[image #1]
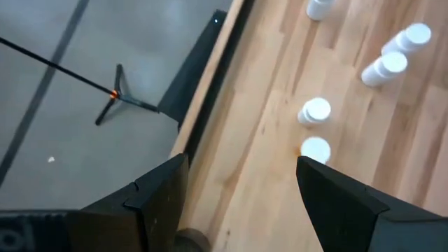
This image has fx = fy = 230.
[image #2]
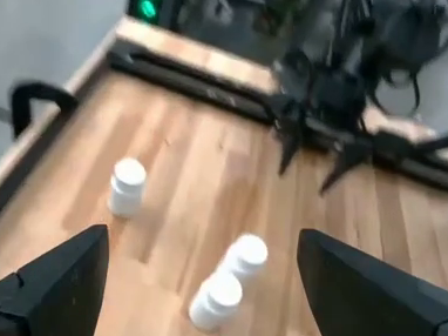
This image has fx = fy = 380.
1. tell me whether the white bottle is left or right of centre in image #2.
Left.
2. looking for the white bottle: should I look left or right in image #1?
Right.
